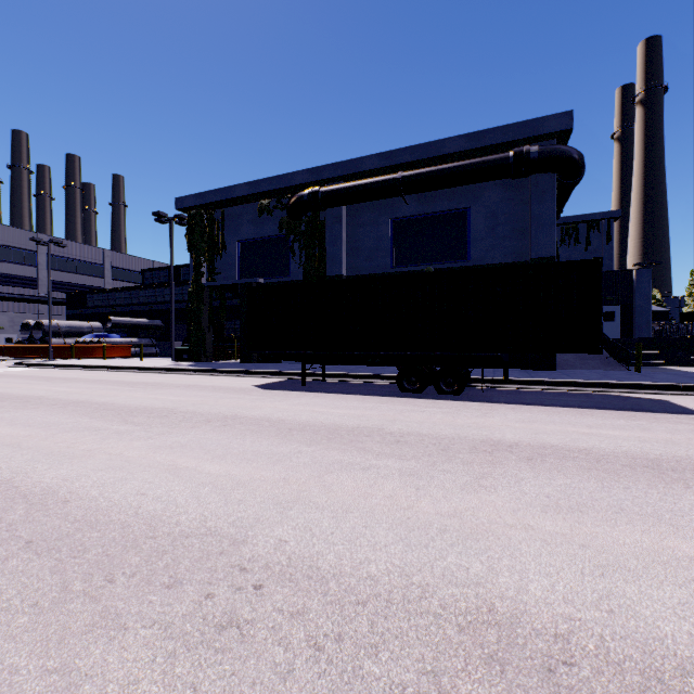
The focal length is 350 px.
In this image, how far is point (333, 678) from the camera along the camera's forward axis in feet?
5.19

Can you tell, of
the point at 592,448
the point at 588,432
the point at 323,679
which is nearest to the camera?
the point at 323,679

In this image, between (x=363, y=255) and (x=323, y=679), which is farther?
(x=363, y=255)

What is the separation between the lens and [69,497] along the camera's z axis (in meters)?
3.46

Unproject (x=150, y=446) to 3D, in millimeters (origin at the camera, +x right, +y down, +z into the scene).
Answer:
(-2922, 1473, 5152)

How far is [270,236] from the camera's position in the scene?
21.1m

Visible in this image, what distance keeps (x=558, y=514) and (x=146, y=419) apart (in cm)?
709

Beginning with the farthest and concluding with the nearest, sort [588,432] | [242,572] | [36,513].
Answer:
[588,432], [36,513], [242,572]

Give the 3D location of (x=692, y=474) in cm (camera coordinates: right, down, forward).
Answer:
(396, 146, 398)

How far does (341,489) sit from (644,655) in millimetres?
2442

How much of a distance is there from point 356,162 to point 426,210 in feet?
14.4

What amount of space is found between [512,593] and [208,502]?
263 centimetres

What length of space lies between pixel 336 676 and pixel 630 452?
16.6ft

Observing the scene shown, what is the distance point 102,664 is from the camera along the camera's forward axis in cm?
166

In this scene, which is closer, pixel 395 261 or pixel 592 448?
pixel 592 448

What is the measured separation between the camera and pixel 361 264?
18828 mm

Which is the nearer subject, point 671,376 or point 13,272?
point 671,376

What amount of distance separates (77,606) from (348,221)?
1909 cm

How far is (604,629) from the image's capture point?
1.84m

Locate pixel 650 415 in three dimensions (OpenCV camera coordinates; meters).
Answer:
(6.21, 1.41, 7.11)

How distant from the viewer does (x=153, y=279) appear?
4200 centimetres

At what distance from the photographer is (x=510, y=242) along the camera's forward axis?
16031 mm

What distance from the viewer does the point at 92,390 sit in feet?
36.7
